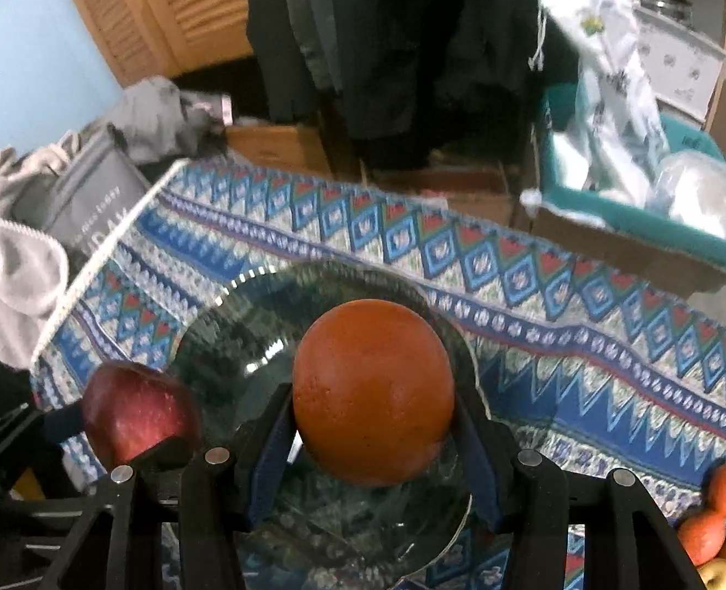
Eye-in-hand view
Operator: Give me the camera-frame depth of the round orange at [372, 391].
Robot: 9.0 cm
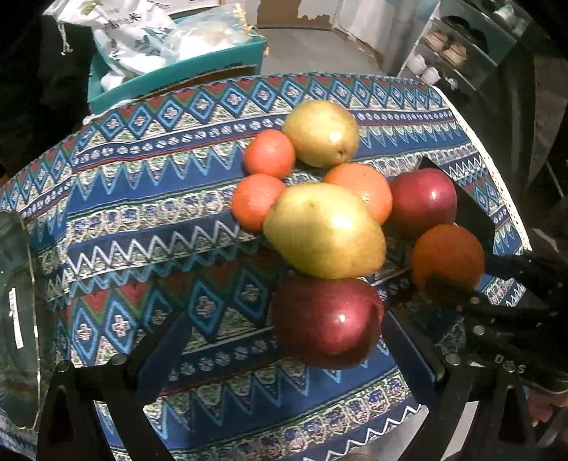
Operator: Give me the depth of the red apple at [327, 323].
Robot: 11.2 cm
